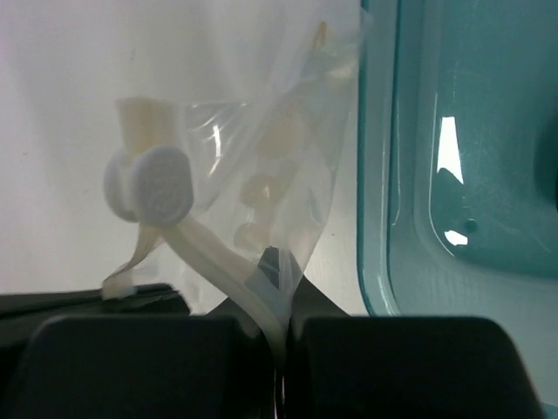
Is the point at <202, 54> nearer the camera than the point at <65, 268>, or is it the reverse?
The point at <202, 54>
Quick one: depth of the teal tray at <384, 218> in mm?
About 229 mm
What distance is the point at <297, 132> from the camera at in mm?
About 231 mm
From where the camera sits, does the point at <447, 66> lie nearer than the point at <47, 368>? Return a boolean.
False
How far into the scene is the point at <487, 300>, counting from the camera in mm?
About 225 mm
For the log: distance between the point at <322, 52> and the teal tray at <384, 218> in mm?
About 113 mm
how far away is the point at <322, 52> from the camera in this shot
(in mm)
About 210 mm
